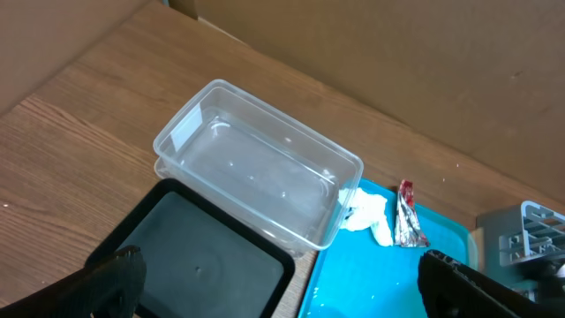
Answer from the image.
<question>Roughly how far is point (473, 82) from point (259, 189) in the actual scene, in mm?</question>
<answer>470 mm.</answer>
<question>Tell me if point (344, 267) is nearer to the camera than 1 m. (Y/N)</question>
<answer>Y.</answer>
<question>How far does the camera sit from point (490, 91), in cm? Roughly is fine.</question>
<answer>56 cm.</answer>
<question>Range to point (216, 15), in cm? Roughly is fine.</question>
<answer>71 cm.</answer>
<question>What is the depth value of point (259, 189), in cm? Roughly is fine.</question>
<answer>55 cm.</answer>
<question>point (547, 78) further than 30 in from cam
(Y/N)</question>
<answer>N.</answer>
